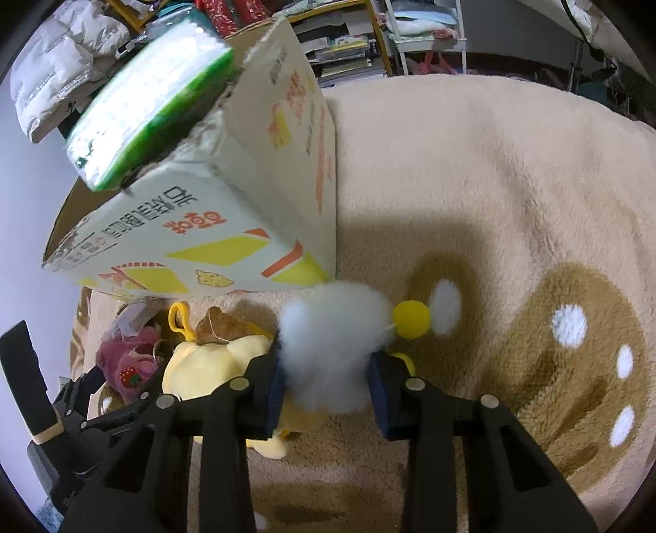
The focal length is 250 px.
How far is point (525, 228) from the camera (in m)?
0.114
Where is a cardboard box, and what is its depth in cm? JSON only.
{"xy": [238, 213], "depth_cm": 7.4}
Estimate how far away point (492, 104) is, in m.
0.150
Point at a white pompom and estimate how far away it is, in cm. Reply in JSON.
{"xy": [331, 330], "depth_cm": 10.3}
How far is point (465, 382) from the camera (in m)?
0.104
